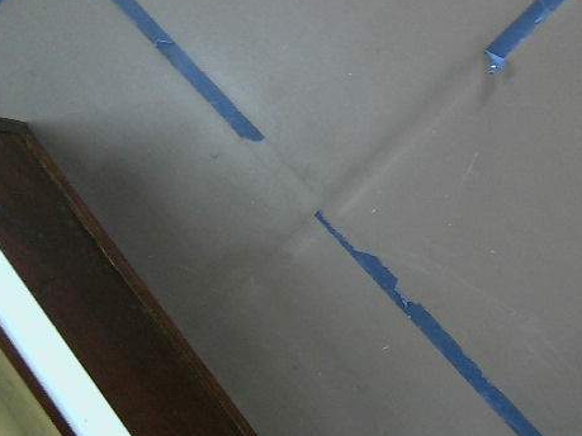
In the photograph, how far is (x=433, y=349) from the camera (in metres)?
0.316

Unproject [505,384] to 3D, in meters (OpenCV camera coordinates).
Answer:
(0.115, 0.089, 0.305)

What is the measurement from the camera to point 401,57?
0.314m

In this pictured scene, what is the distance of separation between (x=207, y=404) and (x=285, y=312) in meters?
0.067

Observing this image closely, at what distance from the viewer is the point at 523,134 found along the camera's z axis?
29.8cm

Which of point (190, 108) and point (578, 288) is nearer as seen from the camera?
point (578, 288)

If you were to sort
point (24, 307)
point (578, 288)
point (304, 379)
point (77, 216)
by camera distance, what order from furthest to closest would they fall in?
point (77, 216) → point (304, 379) → point (578, 288) → point (24, 307)

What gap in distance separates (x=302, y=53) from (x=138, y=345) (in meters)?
0.181

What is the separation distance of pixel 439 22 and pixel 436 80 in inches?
1.17

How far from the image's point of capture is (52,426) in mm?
213

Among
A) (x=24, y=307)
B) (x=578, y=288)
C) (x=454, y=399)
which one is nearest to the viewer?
(x=24, y=307)

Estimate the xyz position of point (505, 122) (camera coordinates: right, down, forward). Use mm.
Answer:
(110, -49, 300)

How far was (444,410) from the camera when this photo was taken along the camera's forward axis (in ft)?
1.035

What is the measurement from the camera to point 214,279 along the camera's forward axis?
1.149 feet

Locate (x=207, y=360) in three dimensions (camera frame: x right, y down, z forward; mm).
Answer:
(-50, 86, 354)

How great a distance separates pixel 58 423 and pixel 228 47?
216mm

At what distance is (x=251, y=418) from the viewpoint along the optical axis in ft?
1.141

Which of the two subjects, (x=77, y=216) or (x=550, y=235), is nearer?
(x=550, y=235)

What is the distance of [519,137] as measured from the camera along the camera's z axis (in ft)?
0.979

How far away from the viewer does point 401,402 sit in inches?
12.67

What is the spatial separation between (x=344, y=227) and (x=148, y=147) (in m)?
0.126

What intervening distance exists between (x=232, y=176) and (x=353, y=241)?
7.9 centimetres

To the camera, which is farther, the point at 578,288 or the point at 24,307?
the point at 578,288
